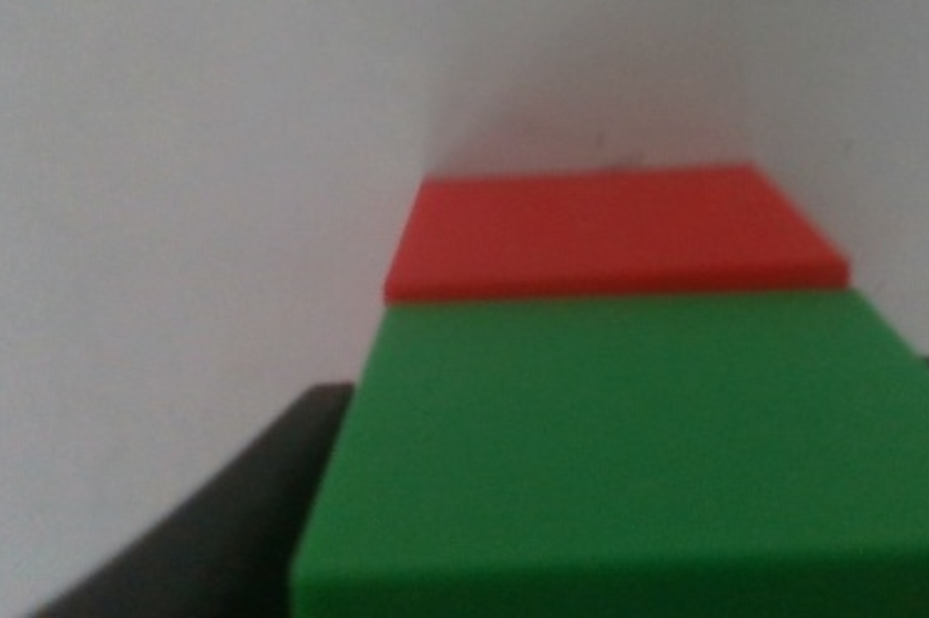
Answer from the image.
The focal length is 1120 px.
[request] Tell me how far into the scene the green cube sits, measured from the camera. Give it in m. Round it.
[reply] 0.09 m
